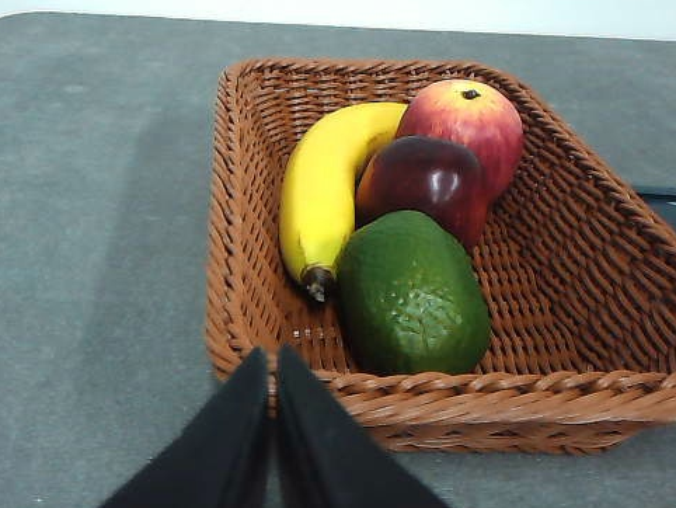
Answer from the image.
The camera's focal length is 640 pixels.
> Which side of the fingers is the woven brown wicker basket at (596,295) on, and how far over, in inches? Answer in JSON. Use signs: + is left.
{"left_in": -5.7}
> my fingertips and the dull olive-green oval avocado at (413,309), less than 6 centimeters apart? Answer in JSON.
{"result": false}
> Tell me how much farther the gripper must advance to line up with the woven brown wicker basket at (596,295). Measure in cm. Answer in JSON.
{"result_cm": 15.1}
